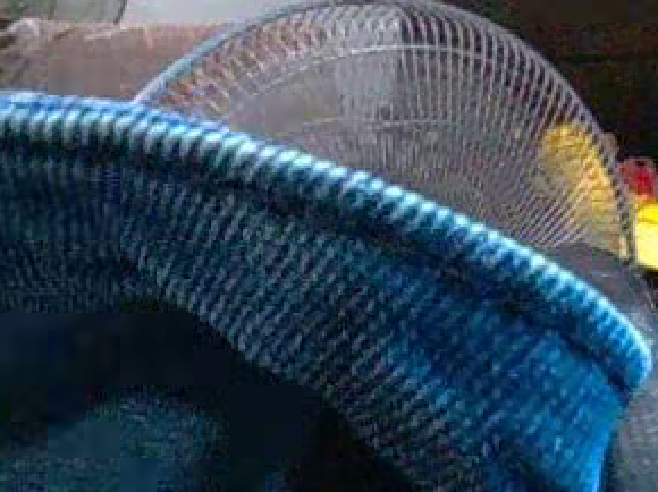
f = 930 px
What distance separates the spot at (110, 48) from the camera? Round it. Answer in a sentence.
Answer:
The distance from the camera to the spot at (110, 48) is 38 inches.
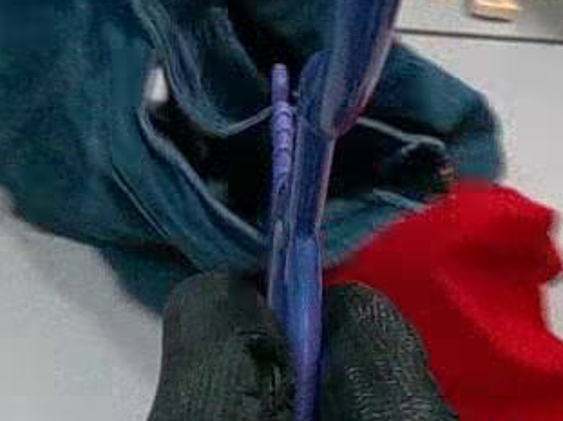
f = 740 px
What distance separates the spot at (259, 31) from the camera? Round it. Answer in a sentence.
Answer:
The distance from the camera to the spot at (259, 31) is 14 inches.
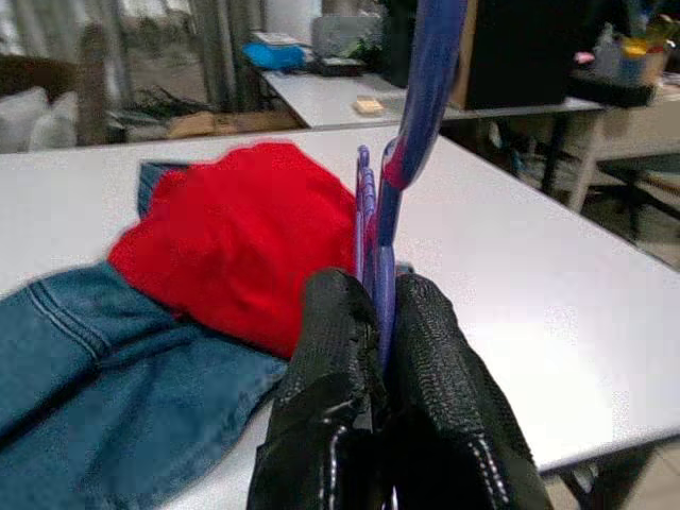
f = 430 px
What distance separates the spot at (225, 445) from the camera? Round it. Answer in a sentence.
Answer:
The distance from the camera to the spot at (225, 445) is 9 inches.
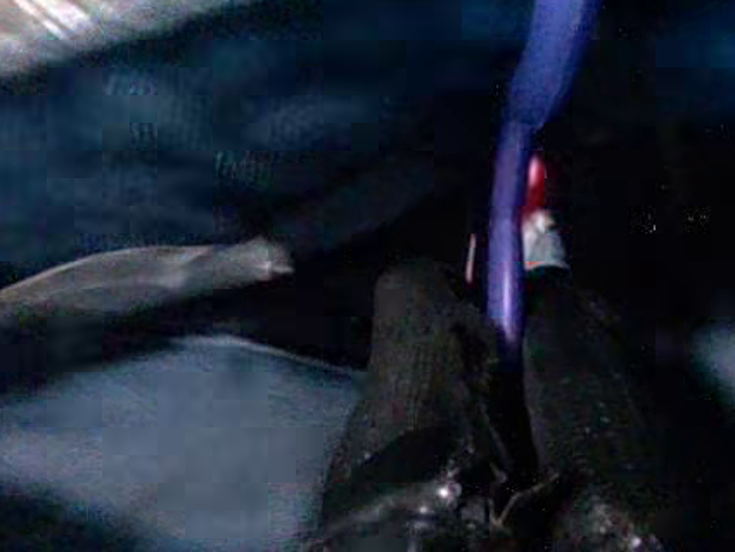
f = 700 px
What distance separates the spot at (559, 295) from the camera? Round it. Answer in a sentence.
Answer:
The distance from the camera to the spot at (559, 295) is 3 inches.
